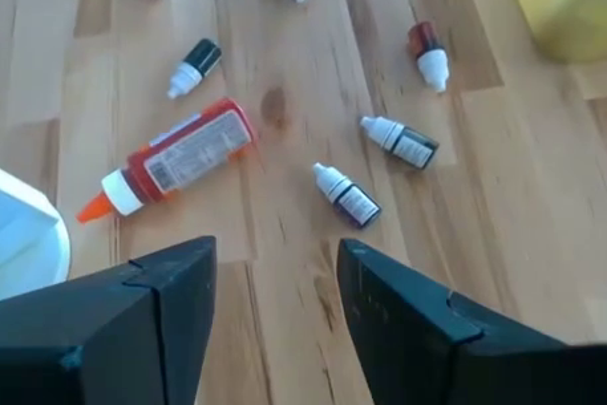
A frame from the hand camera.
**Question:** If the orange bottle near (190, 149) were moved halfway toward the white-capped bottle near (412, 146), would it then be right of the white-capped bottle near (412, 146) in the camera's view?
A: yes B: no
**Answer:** B

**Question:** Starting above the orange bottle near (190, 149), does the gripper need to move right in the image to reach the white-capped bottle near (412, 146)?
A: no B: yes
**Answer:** B

